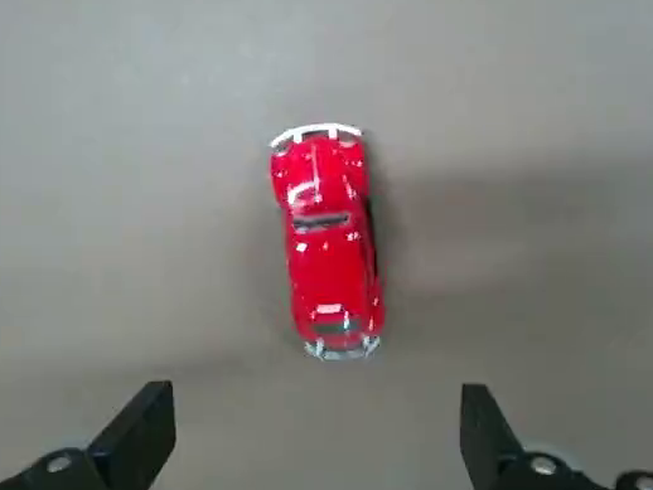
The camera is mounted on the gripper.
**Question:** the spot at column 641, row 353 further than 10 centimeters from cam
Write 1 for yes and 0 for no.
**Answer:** 1

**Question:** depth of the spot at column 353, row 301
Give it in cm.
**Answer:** 22.1

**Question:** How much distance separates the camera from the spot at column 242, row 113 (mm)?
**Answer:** 235

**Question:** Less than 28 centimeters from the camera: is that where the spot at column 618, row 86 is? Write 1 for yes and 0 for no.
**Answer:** 1

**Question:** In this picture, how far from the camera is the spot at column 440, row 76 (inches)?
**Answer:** 8.8

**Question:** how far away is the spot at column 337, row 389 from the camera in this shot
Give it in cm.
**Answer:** 26.4

